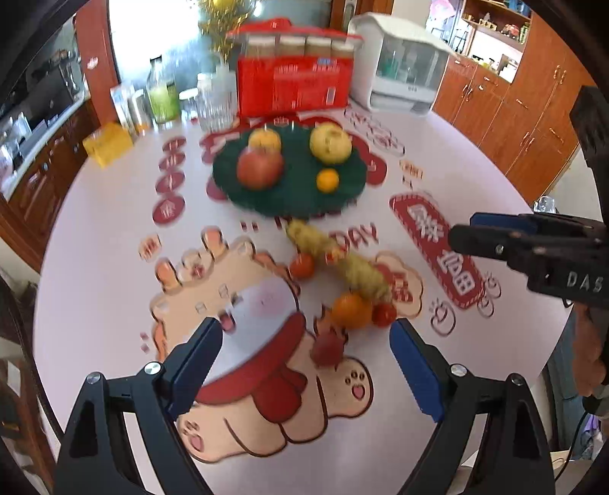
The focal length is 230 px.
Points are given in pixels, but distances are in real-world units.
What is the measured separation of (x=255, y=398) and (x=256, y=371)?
27 mm

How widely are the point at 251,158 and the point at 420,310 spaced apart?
0.29 metres

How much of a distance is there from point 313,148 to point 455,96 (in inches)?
84.22

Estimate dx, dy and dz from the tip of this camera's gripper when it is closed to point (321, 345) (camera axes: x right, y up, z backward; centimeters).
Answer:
(1.6, -4.3, -6.9)

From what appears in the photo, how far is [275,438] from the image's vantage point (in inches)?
6.82

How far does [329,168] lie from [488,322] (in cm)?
34.5

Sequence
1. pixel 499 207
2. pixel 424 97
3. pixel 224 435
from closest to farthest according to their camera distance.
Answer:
pixel 224 435 → pixel 499 207 → pixel 424 97

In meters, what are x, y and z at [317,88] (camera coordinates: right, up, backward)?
(0.034, 0.392, -0.436)

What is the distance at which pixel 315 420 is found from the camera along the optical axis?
186 millimetres

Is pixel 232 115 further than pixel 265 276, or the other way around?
pixel 232 115

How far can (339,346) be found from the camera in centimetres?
20.3

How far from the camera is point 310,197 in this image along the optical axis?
1.055ft

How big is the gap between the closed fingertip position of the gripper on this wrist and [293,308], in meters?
0.12

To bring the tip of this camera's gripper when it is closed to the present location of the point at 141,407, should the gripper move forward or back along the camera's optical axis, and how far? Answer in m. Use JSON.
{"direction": "back", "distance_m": 0.083}

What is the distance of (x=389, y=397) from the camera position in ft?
0.66

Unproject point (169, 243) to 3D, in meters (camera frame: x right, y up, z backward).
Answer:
(-0.176, 0.019, -0.273)

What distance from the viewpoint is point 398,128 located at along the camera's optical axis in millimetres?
499

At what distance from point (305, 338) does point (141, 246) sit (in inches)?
9.79

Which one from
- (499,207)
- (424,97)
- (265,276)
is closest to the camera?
(265,276)

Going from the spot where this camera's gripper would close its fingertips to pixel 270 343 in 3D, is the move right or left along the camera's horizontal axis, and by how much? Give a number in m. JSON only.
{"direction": "left", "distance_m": 0.032}

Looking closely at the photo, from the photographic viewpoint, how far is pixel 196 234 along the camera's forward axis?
0.930ft

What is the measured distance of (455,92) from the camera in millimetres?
1357

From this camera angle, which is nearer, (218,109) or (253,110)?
(218,109)

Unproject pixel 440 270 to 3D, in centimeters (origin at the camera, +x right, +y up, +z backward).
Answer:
(19.1, -1.8, -28.5)

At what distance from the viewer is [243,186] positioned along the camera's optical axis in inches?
12.36

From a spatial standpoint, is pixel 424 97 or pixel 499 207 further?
pixel 424 97

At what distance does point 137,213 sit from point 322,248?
290mm
